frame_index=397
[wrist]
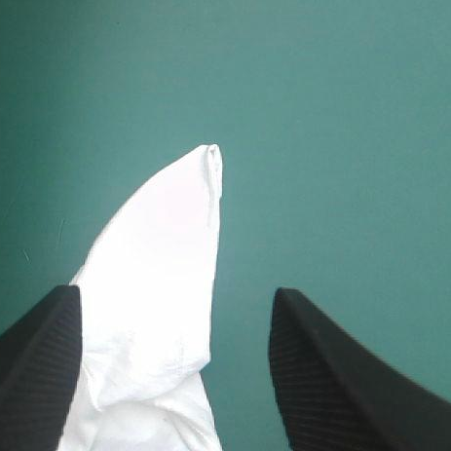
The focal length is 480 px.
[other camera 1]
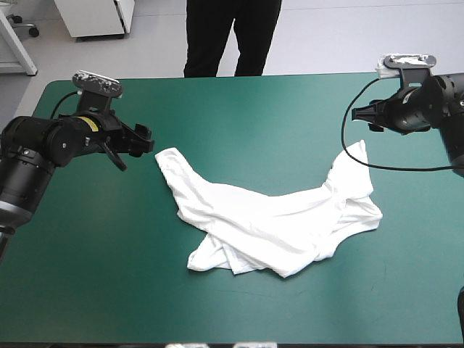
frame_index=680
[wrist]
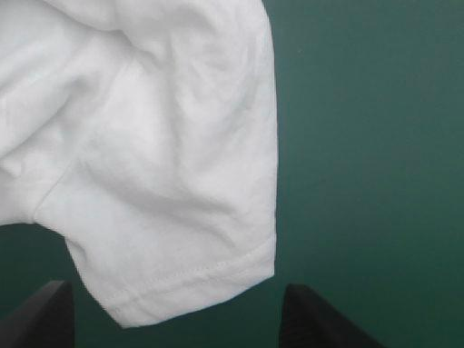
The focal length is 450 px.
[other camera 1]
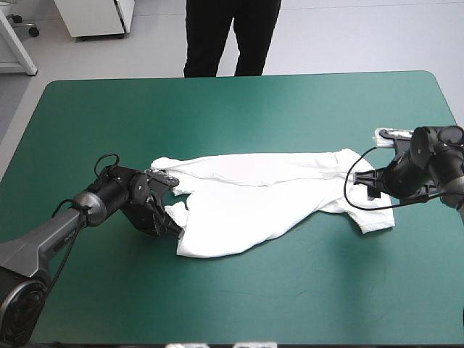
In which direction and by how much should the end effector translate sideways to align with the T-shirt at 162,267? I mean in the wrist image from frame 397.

About 0.9 centimeters left, I think.

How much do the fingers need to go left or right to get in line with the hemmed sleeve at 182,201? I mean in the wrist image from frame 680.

Estimate: 0.3 centimeters right.

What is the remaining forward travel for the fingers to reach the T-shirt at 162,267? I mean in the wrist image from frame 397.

20.7 centimeters or so.

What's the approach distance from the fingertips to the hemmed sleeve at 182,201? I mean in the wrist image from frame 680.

The hemmed sleeve at 182,201 is 8.7 centimeters ahead.

